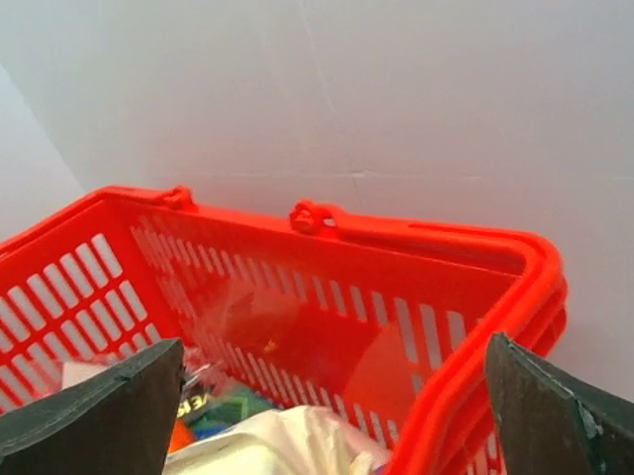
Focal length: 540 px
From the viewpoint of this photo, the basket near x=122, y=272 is 0.50 m away.
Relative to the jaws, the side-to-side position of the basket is 0.20 m left.
